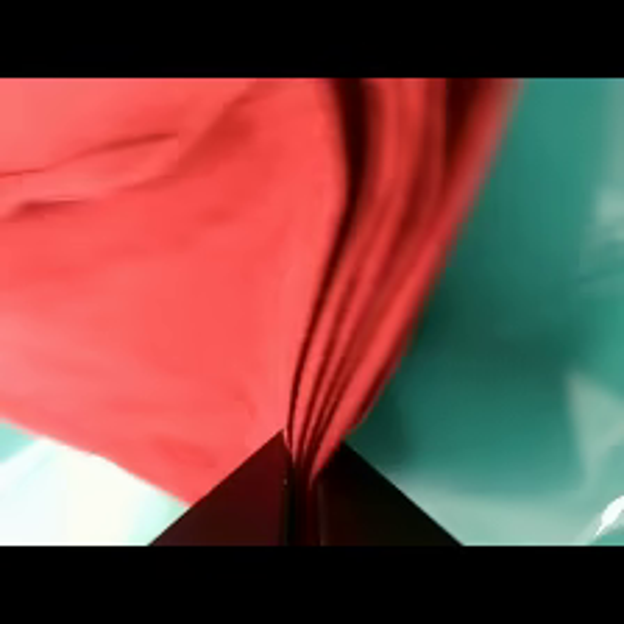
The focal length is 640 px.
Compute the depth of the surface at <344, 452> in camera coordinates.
~14.7 cm
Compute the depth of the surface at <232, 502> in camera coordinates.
~12.1 cm
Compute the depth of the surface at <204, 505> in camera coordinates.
~12.0 cm
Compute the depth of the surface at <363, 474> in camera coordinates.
~13.4 cm
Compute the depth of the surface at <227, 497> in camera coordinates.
~12.3 cm
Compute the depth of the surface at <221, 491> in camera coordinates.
~12.6 cm
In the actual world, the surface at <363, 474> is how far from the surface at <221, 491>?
~3.0 cm
